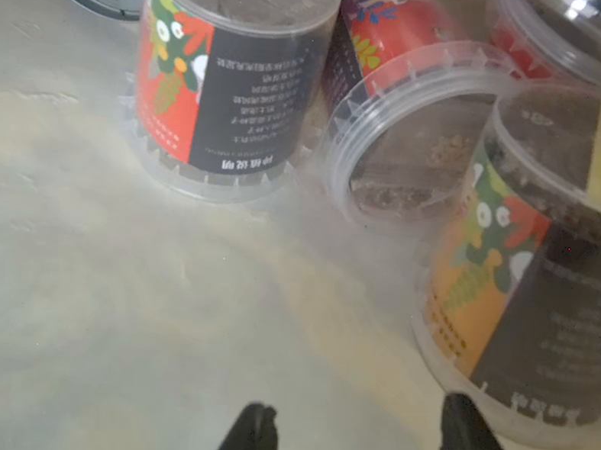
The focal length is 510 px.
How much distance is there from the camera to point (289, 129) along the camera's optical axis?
0.184m

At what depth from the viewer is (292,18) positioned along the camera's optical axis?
154 millimetres

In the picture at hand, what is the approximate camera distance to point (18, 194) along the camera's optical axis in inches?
7.37

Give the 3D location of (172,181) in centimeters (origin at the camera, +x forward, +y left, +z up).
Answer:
(19.8, 4.6, 1.6)

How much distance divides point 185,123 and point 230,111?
0.64 inches

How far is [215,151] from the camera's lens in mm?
182

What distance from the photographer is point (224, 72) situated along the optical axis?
0.158 metres

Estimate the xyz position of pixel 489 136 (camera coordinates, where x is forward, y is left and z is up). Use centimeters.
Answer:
(14.1, -5.5, 2.4)

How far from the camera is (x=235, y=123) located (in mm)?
173

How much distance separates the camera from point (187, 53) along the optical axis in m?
0.156

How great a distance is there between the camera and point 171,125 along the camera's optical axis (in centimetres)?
17.6
